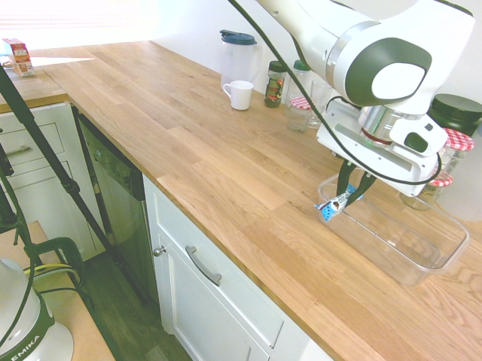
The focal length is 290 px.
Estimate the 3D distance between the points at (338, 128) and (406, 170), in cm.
12.9
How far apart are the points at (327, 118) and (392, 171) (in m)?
0.139
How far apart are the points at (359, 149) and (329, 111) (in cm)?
8.4
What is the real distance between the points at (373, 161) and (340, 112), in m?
0.099
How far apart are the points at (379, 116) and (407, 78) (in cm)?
8.7
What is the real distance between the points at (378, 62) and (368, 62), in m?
0.010
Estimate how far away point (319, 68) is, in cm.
41.0
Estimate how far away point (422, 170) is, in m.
0.435
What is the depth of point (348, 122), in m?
0.499
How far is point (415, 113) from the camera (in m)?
0.417
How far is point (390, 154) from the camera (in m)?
0.469
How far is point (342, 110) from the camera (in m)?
0.501
